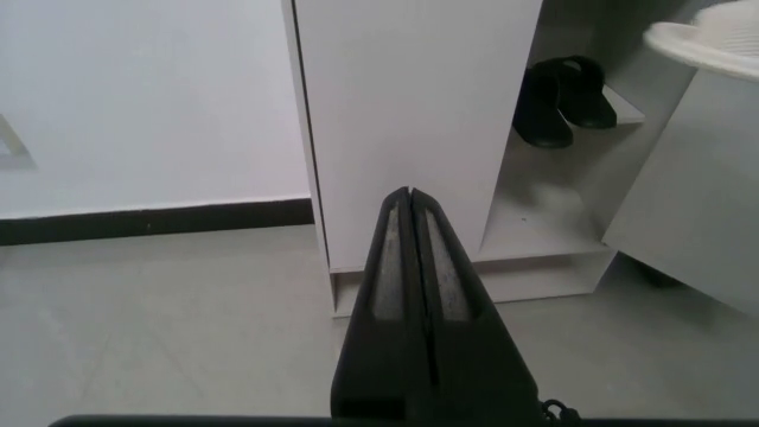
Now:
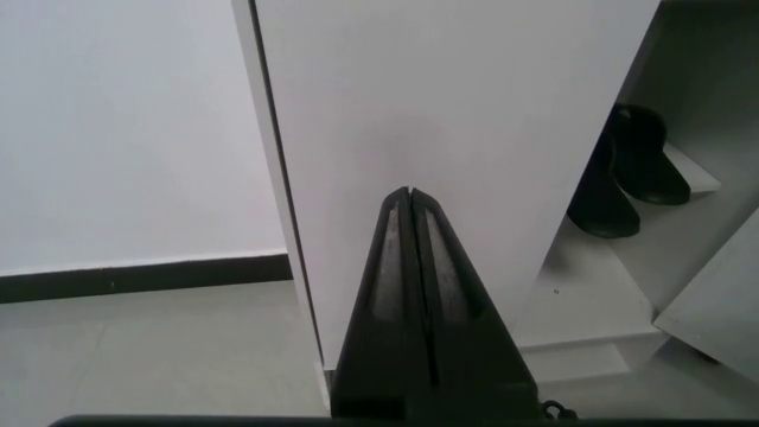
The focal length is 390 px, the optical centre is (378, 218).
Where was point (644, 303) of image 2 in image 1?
[595, 226]
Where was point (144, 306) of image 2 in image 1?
[175, 245]
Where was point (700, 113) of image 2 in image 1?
[630, 63]
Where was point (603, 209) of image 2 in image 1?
[546, 127]
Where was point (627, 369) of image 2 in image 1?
[585, 284]
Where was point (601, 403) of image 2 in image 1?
[563, 315]
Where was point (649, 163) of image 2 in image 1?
[588, 99]
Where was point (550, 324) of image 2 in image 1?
[517, 241]
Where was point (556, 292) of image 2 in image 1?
[524, 219]
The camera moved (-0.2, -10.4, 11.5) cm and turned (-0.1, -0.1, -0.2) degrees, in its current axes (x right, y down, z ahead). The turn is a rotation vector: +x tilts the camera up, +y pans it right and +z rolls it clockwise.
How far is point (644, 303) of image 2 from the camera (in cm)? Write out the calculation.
Match in image 1: (595, 226)
Lens distortion: small
With the camera's turn undone = (595, 226) rotated by (0.1, 0.1, 0.2) degrees = (596, 226)
Parallax in y = 226 - 303 = -77 px
Pixels from centre = 226 - 218 = 8 px
Depth = (focal length · move down - pixels from centre · move ahead) / parallax = (390 · (-10.4) - 8 · 11.5) / (-77) = (-4056 - 92) / (-77) = -4148 / (-77) = 53.9 cm
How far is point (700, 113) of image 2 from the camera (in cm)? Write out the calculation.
Match in image 1: (630, 63)
Lens distortion: small
With the camera's turn undone = (630, 63) rotated by (0.1, 0.1, 0.2) degrees = (632, 63)
Parallax in x = 632 - 700 = -68 px
Pixels from centre = 632 - 378 = 254 px
Depth = (focal length · move right - pixels from centre · move ahead) / parallax = (390 · (-0.2) - 254 · 11.5) / (-68) = (-78 - 2921) / (-68) = -2999 / (-68) = 44.1 cm
